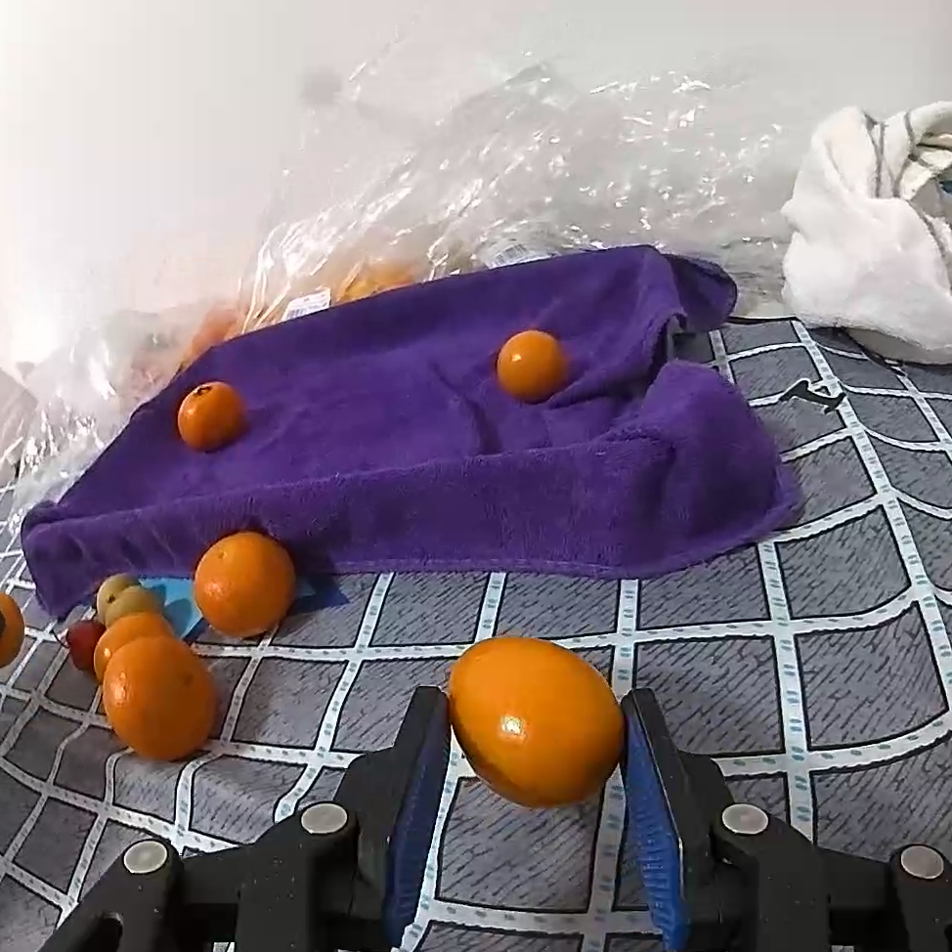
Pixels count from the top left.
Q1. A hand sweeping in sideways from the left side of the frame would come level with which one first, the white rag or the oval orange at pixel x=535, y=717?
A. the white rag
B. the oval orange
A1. B

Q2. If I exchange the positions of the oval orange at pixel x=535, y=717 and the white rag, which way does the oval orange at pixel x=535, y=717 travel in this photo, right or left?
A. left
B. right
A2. B

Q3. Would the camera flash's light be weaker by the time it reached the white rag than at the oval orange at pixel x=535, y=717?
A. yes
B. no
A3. A

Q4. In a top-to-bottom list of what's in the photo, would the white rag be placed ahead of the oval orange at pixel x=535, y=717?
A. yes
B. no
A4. A

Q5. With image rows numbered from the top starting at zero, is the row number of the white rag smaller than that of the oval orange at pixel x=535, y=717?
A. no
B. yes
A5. B

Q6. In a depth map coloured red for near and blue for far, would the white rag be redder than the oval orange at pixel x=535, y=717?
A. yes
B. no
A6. B

